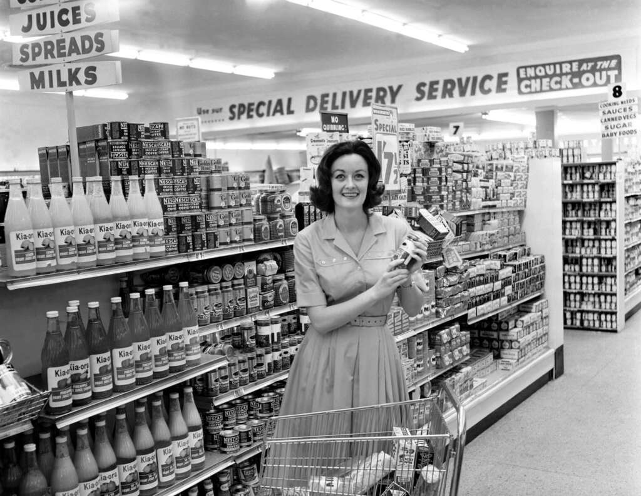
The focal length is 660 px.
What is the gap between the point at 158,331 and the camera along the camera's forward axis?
9.18ft

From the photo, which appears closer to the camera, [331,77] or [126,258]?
[126,258]

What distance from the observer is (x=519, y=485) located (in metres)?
4.29

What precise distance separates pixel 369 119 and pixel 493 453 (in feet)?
33.1

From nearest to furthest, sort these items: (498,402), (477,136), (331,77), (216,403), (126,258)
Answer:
(126,258) < (216,403) < (498,402) < (331,77) < (477,136)

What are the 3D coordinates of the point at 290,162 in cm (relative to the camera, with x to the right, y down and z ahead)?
(-117, -335, 2581)

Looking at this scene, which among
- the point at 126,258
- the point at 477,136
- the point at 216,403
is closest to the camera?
the point at 126,258

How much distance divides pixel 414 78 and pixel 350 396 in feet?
39.1

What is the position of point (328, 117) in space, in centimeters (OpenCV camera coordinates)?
(6, -93, 470)

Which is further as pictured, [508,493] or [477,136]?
[477,136]

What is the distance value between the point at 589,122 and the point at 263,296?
21464 mm

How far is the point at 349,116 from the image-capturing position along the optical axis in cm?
1420

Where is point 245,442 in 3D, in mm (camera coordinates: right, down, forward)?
(-392, 1012, 3412)

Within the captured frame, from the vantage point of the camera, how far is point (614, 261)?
8.97 meters

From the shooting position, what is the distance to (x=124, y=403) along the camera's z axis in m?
2.58

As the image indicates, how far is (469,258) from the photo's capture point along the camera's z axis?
6059 mm

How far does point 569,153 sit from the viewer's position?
32.1 feet

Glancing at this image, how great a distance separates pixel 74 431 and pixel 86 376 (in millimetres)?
414

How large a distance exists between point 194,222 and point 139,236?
47 centimetres

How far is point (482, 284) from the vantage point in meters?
5.53

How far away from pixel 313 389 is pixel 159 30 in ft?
30.4

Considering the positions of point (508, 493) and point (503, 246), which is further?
point (503, 246)

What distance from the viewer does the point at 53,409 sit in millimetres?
2371
